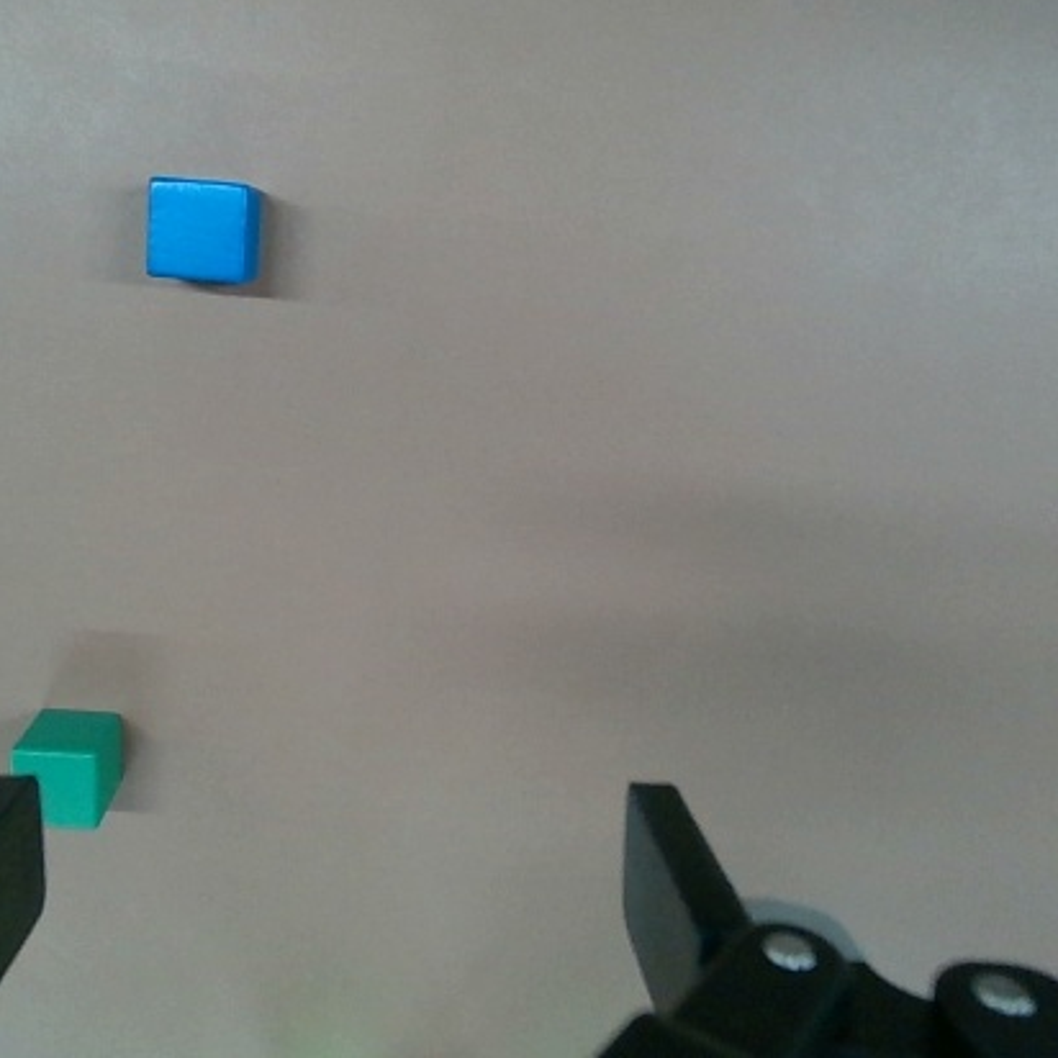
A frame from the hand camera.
Q: Range to the green cube @ (68, 763)?
[A] 2205 mm
[B] 1112 mm
[C] 561 mm
A: C
Q: how far is it the blue cube @ (201, 229) to the green cube @ (68, 763)
[A] 471 mm
[B] 202 mm
[C] 309 mm
A: C
Q: To grasp the green cube @ (68, 763), what opening width is needed?
[A] 32 mm
[B] 66 mm
A: B
Q: I'm curious how wide the blue cube @ (201, 229) is.
[A] 91 mm
[B] 54 mm
[C] 19 mm
[D] 32 mm
A: B
Q: Work out how far the blue cube @ (201, 229) is from the camera's viewpoint.
[A] 242 mm
[B] 118 mm
[C] 499 mm
[D] 1029 mm
A: C
